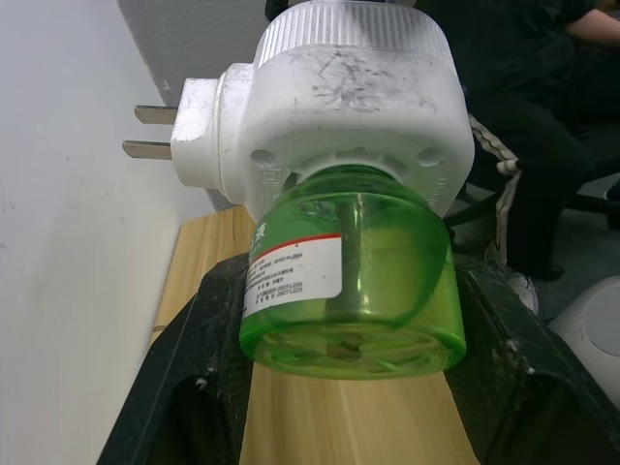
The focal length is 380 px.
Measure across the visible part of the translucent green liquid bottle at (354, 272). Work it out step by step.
Real span ~ 3.7 cm
Edge pixels: (249, 272), (453, 272)
Span in pixels = 453 - 249 = 204 px
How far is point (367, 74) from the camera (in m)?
0.076
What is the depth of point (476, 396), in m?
0.068
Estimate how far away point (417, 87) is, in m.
0.077
